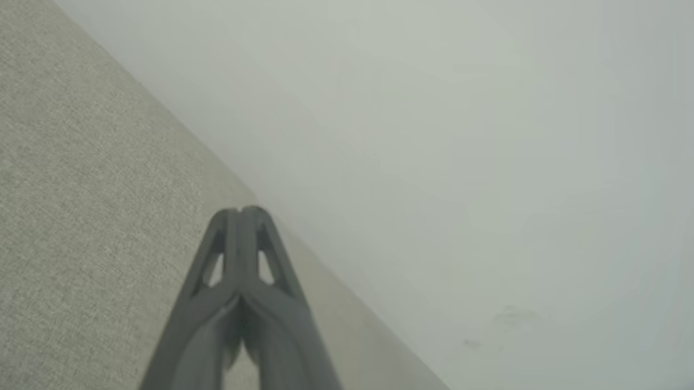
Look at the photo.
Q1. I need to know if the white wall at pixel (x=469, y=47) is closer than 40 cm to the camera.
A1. No.

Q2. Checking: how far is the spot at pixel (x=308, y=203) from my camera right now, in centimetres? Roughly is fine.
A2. 71 cm.

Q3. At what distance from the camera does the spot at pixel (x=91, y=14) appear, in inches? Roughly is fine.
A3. 20 in.

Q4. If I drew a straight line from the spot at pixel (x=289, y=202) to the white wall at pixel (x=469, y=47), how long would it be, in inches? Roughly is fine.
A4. 12 in.

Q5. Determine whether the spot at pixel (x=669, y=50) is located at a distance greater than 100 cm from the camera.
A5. No.

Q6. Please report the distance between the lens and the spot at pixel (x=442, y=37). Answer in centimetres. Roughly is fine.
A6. 59 cm.

